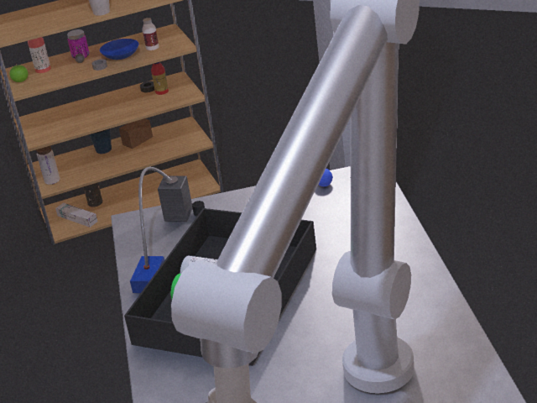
<question>Quick one: depth of pixel column 298, row 249?
a: 2.1 m
b: 4.6 m</question>
<answer>a</answer>
<question>Pixel column 367, row 34 further away than pixel column 202, row 159?
a: Yes
b: No</question>
<answer>b</answer>
<question>which one closer to camera, pixel column 152, row 0 or pixel column 158, row 276?
a: pixel column 152, row 0
b: pixel column 158, row 276</question>
<answer>b</answer>
<question>Work out how far pixel column 298, row 249 is from pixel column 158, row 276.</question>
<answer>0.3 m</answer>
